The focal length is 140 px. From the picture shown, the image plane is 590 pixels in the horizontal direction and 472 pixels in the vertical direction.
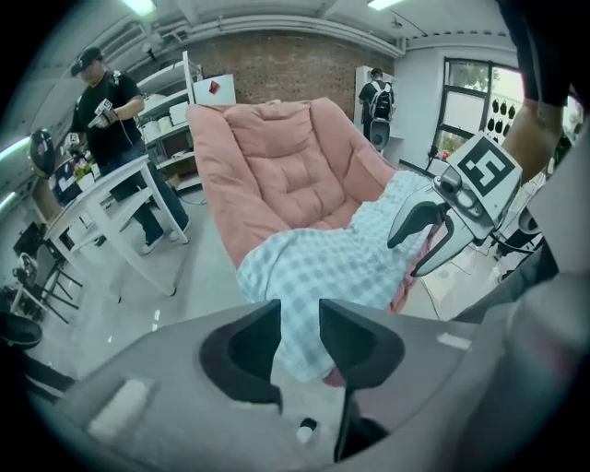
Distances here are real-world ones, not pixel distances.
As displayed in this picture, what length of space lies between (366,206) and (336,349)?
0.379 metres

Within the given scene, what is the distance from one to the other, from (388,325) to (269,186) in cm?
46.7

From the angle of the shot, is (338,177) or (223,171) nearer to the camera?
(223,171)

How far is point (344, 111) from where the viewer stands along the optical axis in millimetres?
2220

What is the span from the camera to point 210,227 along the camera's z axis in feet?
3.992

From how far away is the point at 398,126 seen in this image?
2.245 meters

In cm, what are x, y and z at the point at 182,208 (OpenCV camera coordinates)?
(-112.5, -21.3, 111.9)

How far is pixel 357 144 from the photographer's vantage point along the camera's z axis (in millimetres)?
495

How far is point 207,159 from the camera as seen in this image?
267mm

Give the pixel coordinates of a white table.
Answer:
(100, 197)

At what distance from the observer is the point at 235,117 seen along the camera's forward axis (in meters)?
0.366

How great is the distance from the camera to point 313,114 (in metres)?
0.521

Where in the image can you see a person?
[111, 101]

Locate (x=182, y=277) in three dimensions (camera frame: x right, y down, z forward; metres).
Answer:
(-0.847, 0.339, 0.810)

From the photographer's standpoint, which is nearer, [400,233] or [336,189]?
[400,233]

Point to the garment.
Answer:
(323, 267)

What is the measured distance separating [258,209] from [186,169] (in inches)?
105.87

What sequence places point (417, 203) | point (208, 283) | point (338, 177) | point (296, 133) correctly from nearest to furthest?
point (417, 203) < point (296, 133) < point (338, 177) < point (208, 283)

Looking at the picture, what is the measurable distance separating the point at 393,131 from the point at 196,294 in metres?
4.190

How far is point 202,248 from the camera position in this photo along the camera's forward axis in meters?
1.014
